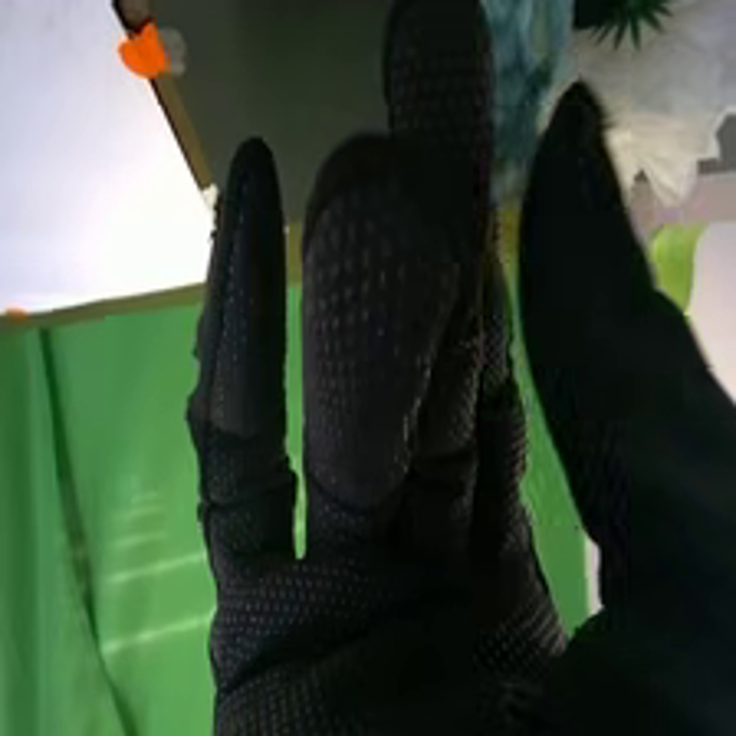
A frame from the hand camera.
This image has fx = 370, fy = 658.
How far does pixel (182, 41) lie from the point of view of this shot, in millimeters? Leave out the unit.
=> 109
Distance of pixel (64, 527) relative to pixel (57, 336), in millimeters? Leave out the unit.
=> 317
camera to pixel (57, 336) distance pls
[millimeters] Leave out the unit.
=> 1090
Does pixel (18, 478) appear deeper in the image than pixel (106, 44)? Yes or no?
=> Yes
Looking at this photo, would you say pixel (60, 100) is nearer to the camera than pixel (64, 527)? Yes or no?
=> Yes
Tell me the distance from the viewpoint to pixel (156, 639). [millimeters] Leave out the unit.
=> 1126
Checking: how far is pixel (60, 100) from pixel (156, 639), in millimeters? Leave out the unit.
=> 1264
